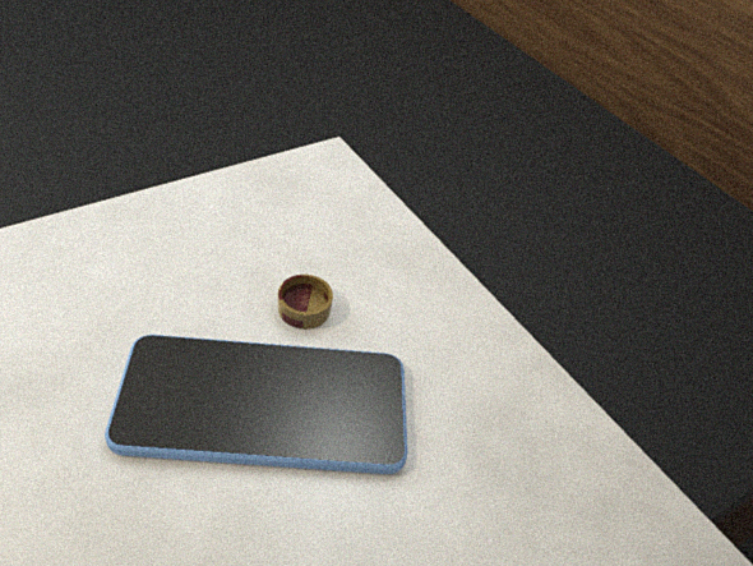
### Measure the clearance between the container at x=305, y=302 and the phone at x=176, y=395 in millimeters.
18 mm

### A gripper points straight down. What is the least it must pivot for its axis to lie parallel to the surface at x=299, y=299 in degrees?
90 deg

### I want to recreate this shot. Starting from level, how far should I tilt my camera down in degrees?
45 deg

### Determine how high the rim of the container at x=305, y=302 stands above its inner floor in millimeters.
11 mm

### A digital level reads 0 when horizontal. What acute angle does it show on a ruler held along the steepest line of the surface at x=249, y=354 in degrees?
0 deg

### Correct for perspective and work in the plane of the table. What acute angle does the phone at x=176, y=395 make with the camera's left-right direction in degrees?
0 deg

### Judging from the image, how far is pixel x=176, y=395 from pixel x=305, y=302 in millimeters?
105 mm

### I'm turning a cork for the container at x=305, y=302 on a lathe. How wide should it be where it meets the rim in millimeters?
30 mm

